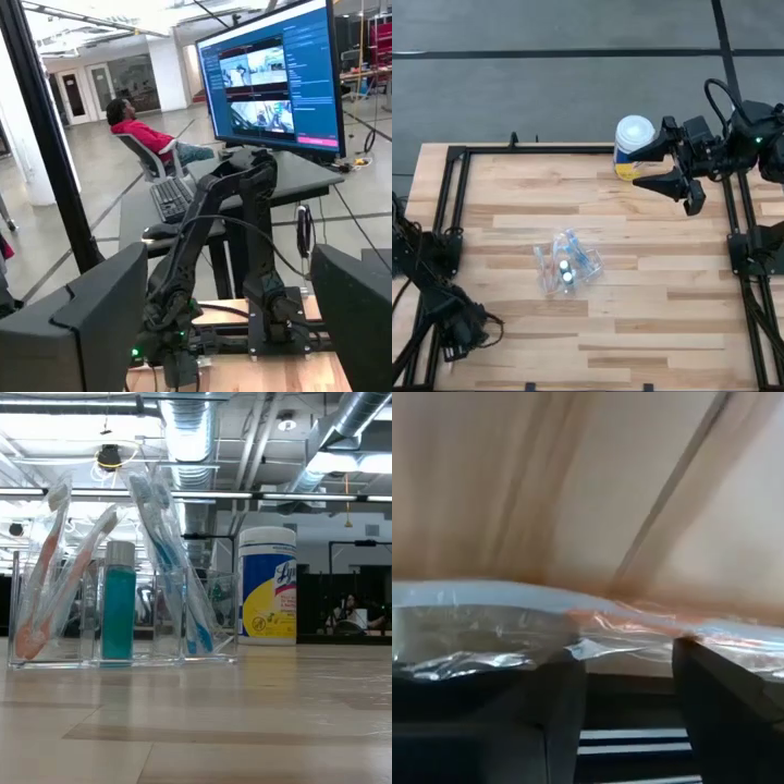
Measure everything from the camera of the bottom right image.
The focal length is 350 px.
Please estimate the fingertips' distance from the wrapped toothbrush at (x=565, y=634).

approx. 2.5 cm

